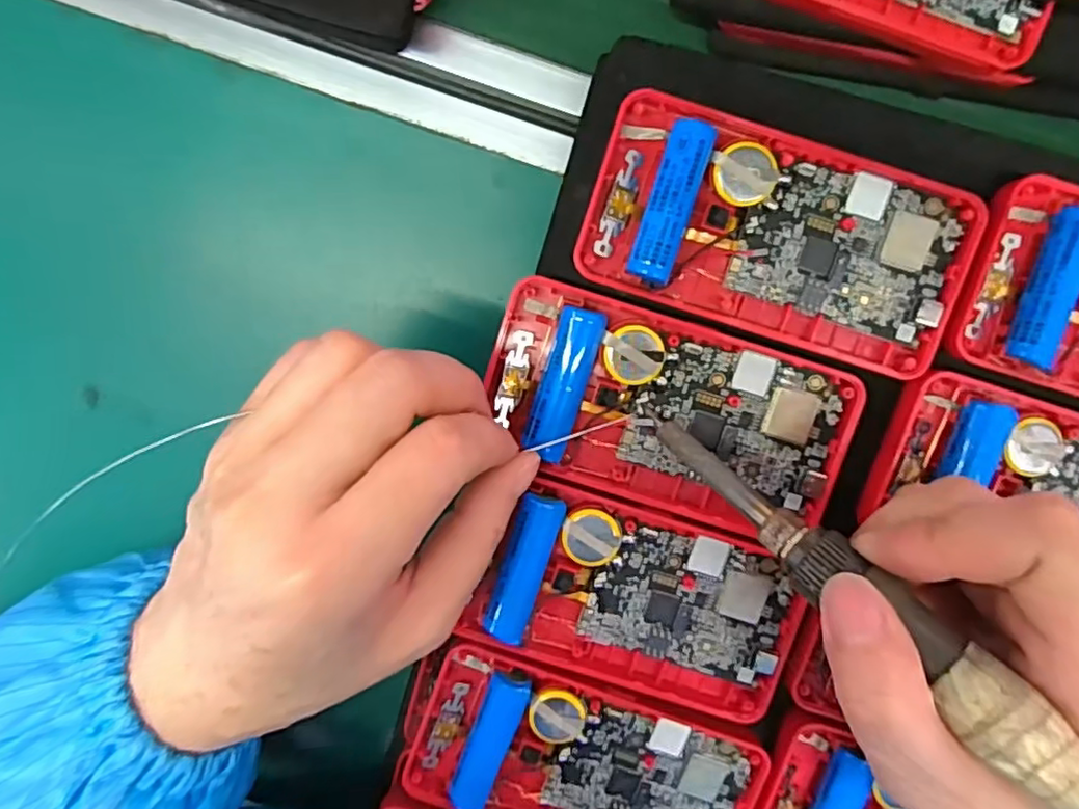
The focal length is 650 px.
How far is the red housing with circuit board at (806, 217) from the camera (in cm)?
20.6
